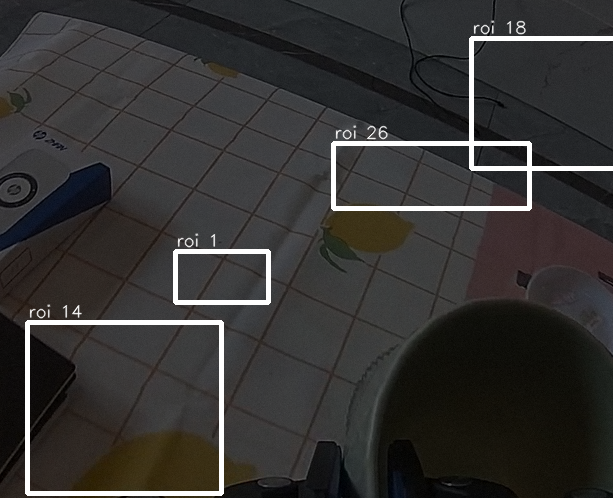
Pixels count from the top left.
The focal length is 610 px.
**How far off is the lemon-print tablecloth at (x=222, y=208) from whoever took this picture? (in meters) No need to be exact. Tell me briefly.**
Around 0.43 meters.

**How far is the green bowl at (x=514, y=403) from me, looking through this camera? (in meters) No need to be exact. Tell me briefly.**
Close to 0.17 meters.

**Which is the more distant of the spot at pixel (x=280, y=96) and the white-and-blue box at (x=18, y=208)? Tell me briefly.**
the spot at pixel (x=280, y=96)

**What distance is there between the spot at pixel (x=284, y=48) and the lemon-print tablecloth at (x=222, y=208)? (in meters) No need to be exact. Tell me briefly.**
My estimate is 0.97 meters.

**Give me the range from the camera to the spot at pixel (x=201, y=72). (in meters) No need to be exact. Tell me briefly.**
It's about 0.53 meters away.

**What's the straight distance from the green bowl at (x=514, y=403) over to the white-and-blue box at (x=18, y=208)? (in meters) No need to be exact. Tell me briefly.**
I get 0.31 meters.

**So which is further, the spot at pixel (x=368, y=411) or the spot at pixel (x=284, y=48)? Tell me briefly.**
I think the spot at pixel (x=284, y=48).

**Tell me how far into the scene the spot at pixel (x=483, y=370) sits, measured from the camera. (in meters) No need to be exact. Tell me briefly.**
Its depth is about 0.17 meters.

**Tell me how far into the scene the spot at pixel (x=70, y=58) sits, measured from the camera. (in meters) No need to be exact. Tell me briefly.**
It's 0.51 meters away.

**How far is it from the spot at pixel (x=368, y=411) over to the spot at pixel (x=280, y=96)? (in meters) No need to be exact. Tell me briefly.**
Roughly 0.43 meters in a straight line.

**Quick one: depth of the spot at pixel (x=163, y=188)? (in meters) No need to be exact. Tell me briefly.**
Somewhere near 0.43 meters.

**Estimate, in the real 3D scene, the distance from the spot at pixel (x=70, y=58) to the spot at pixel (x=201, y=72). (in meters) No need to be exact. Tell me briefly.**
About 0.12 meters, straight-line.

